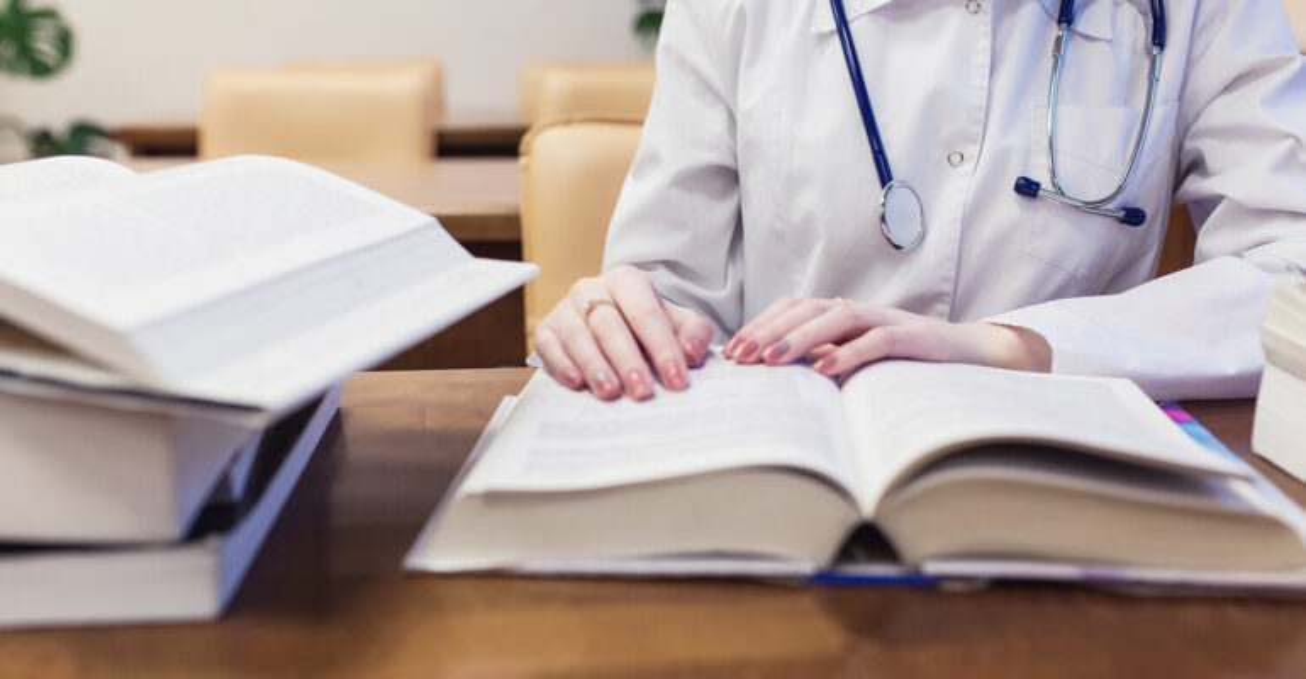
[request] Depth-wise, pixel 692,562 or the beige chair seen at 319,114: which comes first? Format: JSON
[reply] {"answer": "pixel 692,562"}
[request] How far is it from the beige chair seen at 319,114 over to pixel 1062,19, in meters? Format: JSON
[reply] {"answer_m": 1.66}
[request] Distance from pixel 1232,231 to pixel 692,562, in meters? Format: JSON
[reply] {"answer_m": 0.78}
